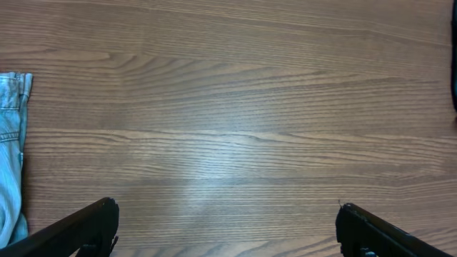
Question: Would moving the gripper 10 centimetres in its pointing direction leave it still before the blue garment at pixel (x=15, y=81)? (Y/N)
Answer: Y.

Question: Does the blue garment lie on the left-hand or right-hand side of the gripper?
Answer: Left.

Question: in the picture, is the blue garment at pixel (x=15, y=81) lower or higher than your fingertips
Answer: Higher.

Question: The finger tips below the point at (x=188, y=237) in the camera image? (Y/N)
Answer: N.

